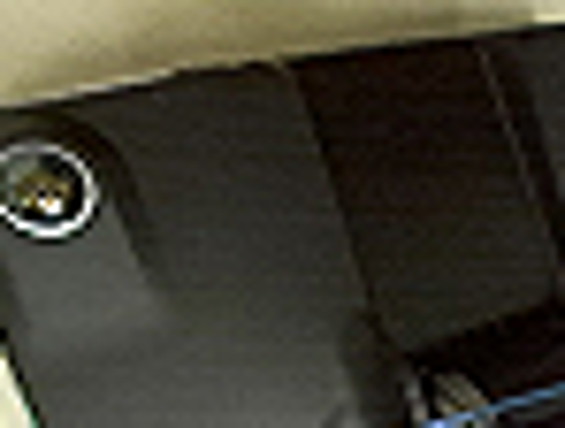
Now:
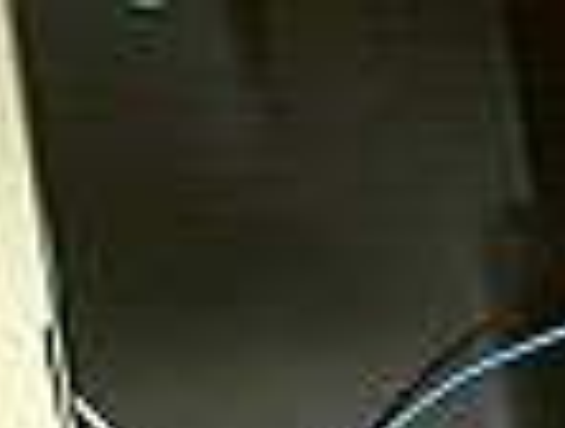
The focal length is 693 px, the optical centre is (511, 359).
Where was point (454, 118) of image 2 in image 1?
[304, 260]
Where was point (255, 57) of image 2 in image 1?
[150, 244]
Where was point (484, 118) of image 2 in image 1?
[326, 255]
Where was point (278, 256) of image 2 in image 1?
[194, 385]
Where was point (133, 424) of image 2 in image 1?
out of view
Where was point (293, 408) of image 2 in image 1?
out of view
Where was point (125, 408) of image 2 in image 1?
out of view
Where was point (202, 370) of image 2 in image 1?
out of view
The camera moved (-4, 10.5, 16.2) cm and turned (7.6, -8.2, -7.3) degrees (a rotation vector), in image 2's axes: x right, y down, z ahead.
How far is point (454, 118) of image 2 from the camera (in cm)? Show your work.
Same point in image 1: (304, 260)
Lens distortion: small
Corrected for the turn = (304, 260) rotated by (-7.6, 8.2, 7.3) degrees = (418, 336)
Shift in y = 336 - 118 = 218 px
Pixels from centre = 336 - 359 = -23 px
Depth = (focal length * move down - pixels from centre * move ahead) / shift = (693 * 10.5 - (-23) * 16.2) / 218 = (7276.5 - (-372.6)) / 218 = 7649.1 / 218 = 35.1 cm
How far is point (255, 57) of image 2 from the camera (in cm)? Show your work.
Same point in image 1: (150, 244)
Lens distortion: small
Corrected for the turn = (150, 244) rotated by (-7.6, 8.2, 7.3) degrees = (283, 305)
Shift in y = 305 - 57 = 248 px
Pixels from centre = 305 - 359 = -54 px
Depth = (focal length * move down - pixels from centre * move ahead) / shift = (693 * 10.5 - (-54) * 16.2) / 248 = (7276.5 - (-874.8)) / 248 = 8151.3 / 248 = 32.9 cm
